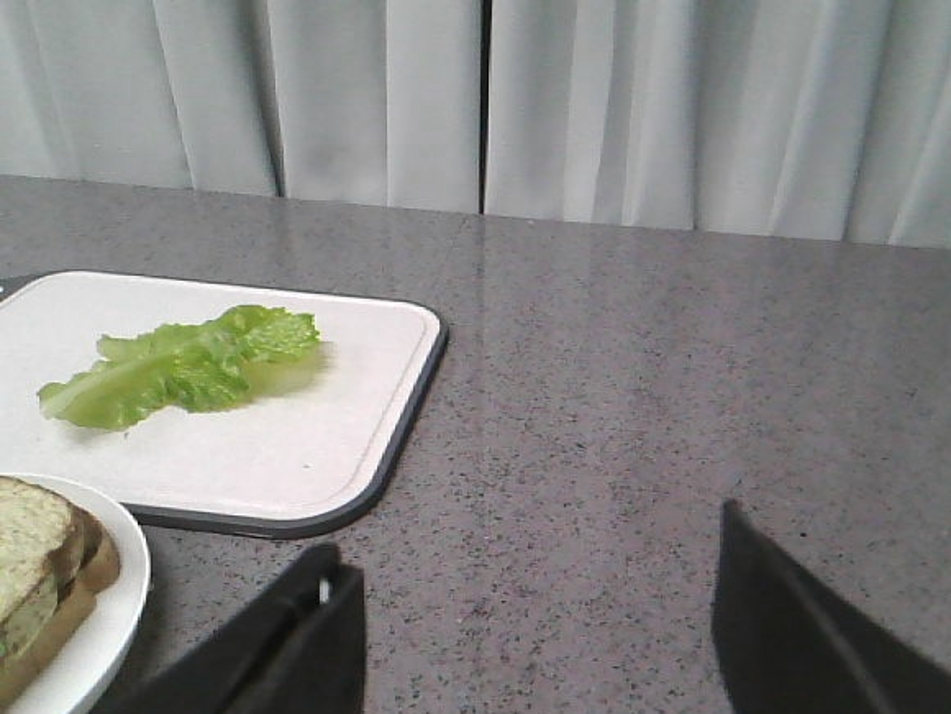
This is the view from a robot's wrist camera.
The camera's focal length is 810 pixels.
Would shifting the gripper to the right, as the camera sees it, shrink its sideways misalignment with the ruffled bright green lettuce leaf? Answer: no
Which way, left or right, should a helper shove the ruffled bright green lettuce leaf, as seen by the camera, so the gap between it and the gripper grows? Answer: left
